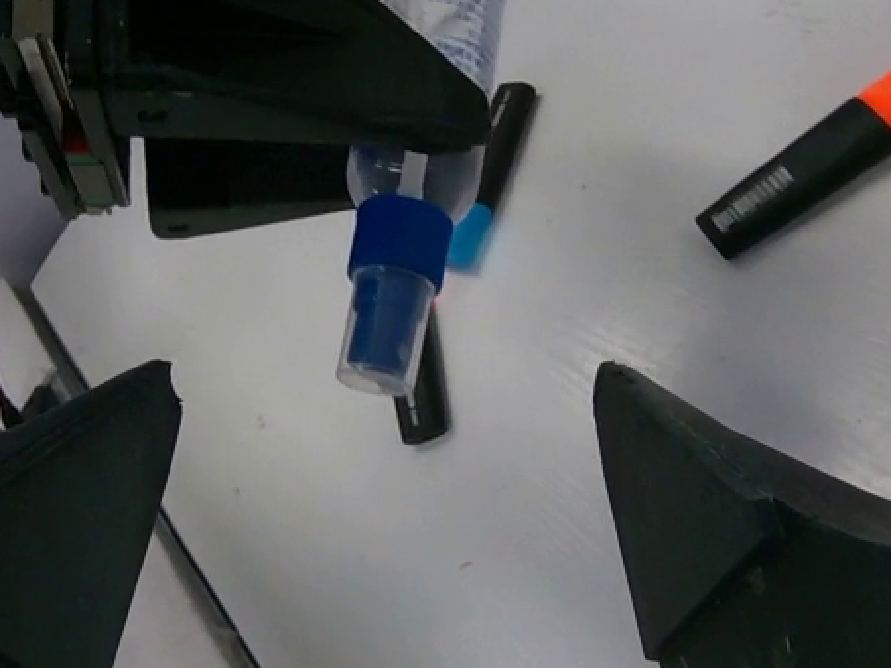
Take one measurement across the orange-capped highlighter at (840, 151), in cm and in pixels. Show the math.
True span ≈ 2.4 cm
Edge pixels: (820, 123), (858, 176)
Span in pixels = √((858 − 820)² + (176 − 123)²) = 65 px
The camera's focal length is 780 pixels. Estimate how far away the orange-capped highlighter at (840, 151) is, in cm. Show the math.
Distance from the camera = focal length × true span ÷ span in pixels = 780 × 2.4 ÷ 65 = 28.8 cm
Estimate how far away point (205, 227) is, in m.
0.201
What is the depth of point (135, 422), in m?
0.127
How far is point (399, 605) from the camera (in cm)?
33.8
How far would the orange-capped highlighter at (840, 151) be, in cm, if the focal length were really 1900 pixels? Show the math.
Distance from the camera = focal length × true span ÷ span in pixels = 1900 × 2.4 ÷ 65 = 70.2 cm
